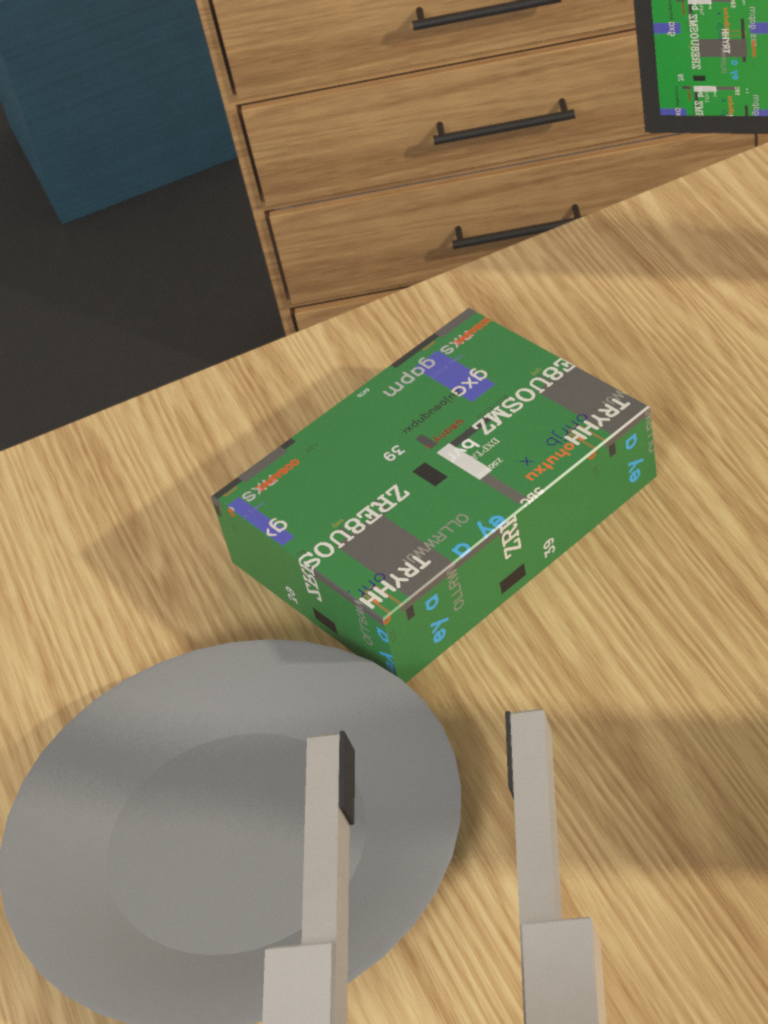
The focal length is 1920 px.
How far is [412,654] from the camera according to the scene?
2.935ft

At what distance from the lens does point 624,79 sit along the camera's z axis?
85.28 inches

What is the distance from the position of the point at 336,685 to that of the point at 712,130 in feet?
1.143

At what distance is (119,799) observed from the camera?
0.876m

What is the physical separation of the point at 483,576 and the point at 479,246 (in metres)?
1.452

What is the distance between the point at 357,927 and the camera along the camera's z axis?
0.798m

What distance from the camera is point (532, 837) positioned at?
0.586 metres

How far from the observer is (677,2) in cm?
93.6

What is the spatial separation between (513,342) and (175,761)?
10.95 inches

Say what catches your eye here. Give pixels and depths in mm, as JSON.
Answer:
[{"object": "plate", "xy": [212, 828], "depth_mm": 857}]

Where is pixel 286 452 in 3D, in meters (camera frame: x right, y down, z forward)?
(-0.049, -0.030, 0.957)

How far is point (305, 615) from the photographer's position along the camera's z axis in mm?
941

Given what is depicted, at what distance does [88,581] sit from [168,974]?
0.252m

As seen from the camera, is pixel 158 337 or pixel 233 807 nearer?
pixel 233 807

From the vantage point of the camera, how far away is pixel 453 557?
0.886m

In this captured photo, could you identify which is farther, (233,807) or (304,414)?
(304,414)

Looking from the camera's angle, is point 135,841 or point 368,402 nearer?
point 135,841

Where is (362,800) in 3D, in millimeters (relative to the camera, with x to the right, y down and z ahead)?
(-10, 128, 854)
